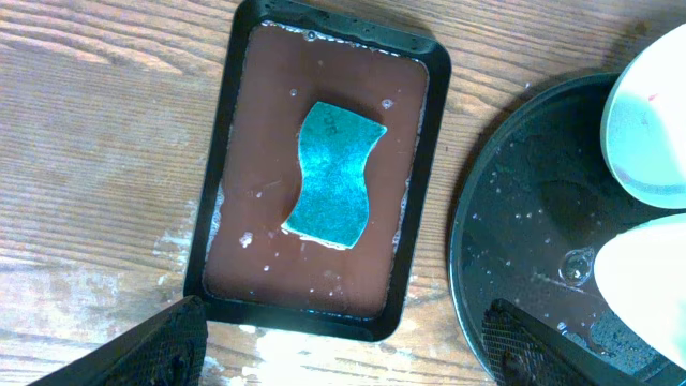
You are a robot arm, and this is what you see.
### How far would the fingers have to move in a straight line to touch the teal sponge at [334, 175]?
21.1 centimeters

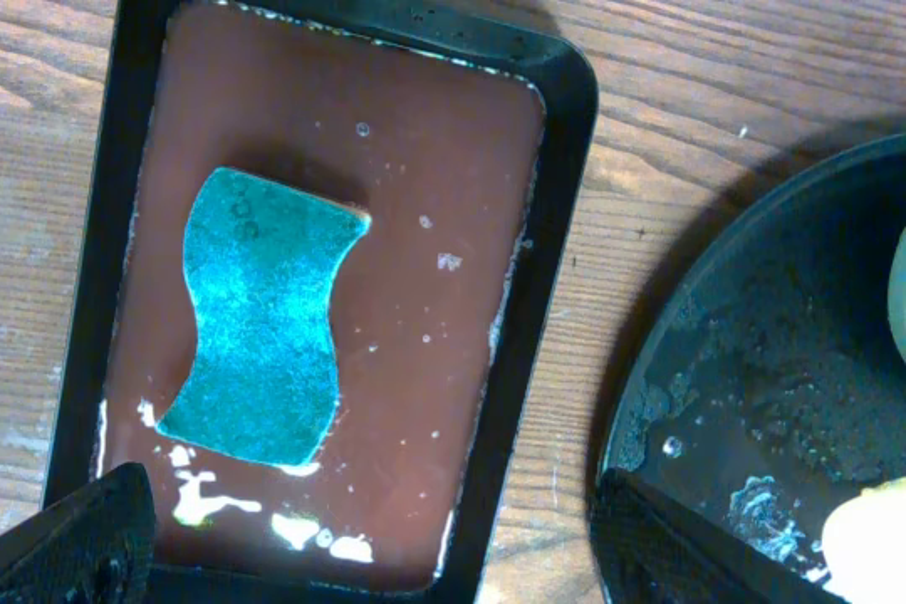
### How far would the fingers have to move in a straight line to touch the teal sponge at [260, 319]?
13.6 centimeters

